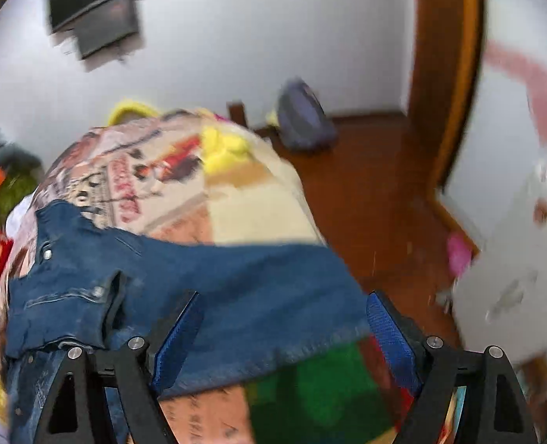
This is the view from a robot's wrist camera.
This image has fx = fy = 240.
**Question:** For this image, determine the depth of the wooden floor located at (x=368, y=206).
**Answer:** ~44in

